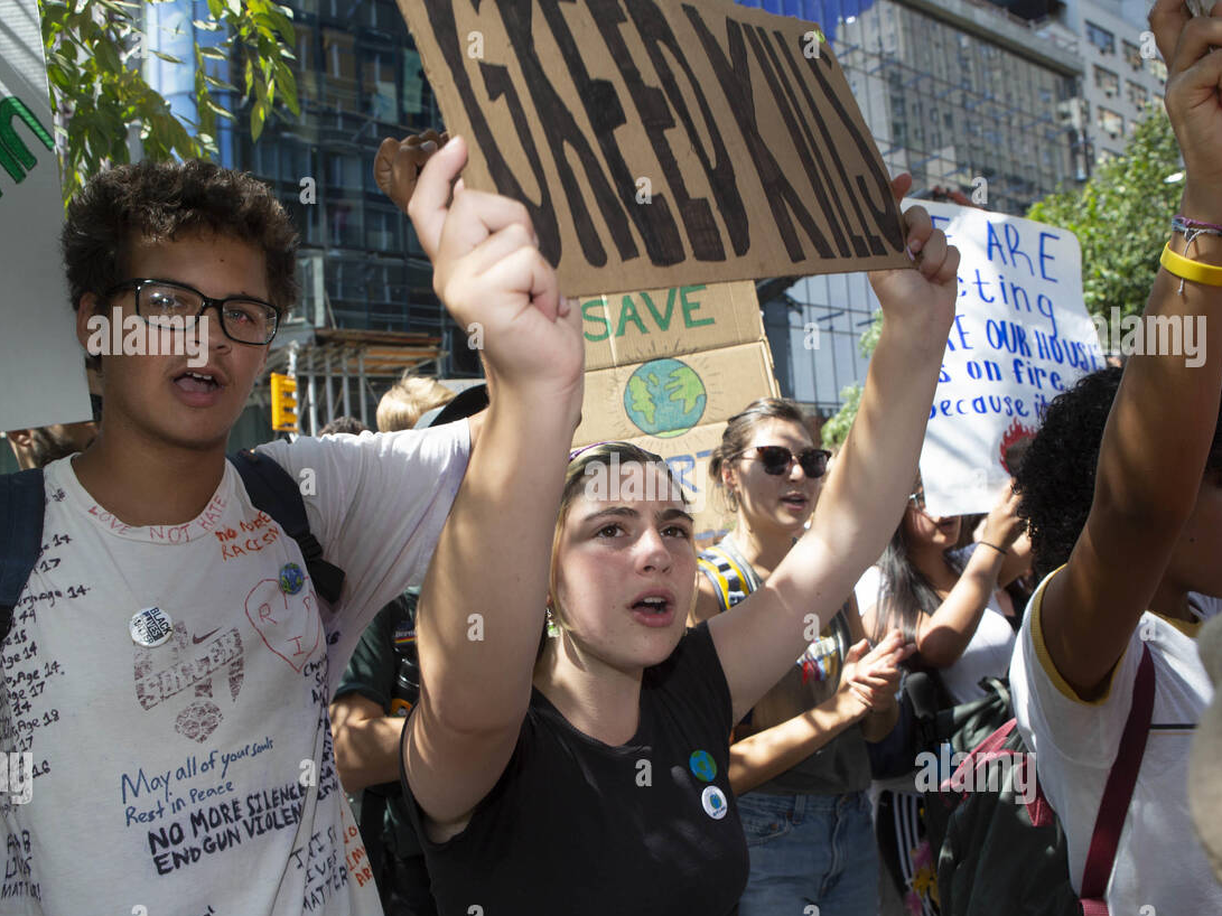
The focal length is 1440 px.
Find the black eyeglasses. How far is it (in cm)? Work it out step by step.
Pixel: (195, 305)
Edge pixels: (110, 290), (276, 327)
Size in pixels = √((276 − 110)² + (327 − 290)²) = 170 px
True size ≈ 13.9 cm
Distance from the camera = focal length × true size ÷ size in pixels = 1440 × 13.9 ÷ 170 = 117.7 cm
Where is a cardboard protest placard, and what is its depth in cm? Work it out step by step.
Pixel: (1003, 348)
Edge pixels: (964, 512), (1032, 223)
Size in pixels = √((1032 − 964)² + (512 − 223)²) = 297 px
True size ≈ 47.7 cm
Distance from the camera = focal length × true size ÷ size in pixels = 1440 × 47.7 ÷ 297 = 231.3 cm
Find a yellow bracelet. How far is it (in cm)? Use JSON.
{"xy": [1203, 270], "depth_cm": 110.8}
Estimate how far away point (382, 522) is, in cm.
130.8
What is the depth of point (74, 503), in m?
1.143
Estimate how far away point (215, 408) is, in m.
1.178
